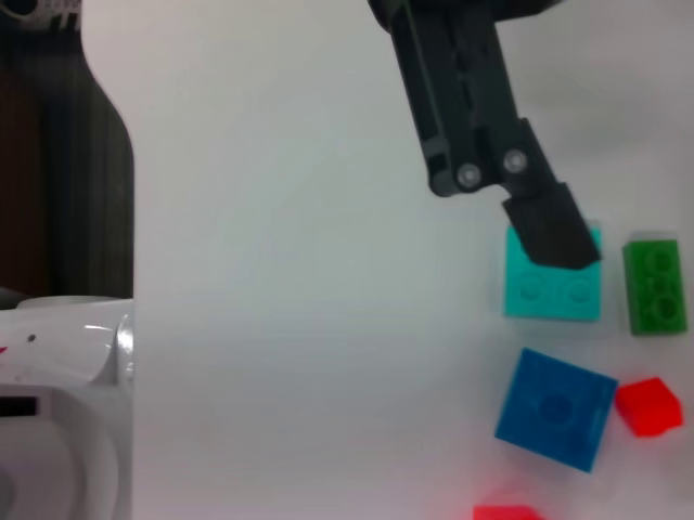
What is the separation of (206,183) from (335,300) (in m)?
0.071

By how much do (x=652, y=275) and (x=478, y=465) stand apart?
8.7cm

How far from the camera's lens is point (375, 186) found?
25.1 centimetres

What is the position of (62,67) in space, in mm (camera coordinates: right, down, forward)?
(-522, -351, 1187)

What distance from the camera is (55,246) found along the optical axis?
113.1 centimetres

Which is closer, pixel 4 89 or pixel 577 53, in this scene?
pixel 577 53

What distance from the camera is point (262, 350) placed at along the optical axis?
9.60 inches

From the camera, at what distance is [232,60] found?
269 mm

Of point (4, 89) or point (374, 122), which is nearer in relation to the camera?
point (374, 122)

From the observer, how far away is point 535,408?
218 mm

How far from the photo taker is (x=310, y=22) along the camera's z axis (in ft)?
0.879

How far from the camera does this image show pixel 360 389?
237 mm

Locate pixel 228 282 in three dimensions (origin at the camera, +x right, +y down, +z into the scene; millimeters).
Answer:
(-48, 7, 251)

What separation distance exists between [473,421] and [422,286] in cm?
5.1

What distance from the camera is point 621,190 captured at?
23.9 cm

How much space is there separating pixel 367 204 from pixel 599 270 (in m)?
0.086

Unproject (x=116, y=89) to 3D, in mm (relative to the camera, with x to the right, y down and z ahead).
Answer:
(-98, -72, 274)

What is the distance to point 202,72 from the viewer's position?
0.270 meters

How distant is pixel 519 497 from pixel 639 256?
0.091 m

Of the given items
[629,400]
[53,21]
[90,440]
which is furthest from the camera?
[53,21]

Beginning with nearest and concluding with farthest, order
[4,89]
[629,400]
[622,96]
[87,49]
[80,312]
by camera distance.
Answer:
[629,400], [622,96], [87,49], [80,312], [4,89]

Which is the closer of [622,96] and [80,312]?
[622,96]

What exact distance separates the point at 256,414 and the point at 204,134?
0.369 ft
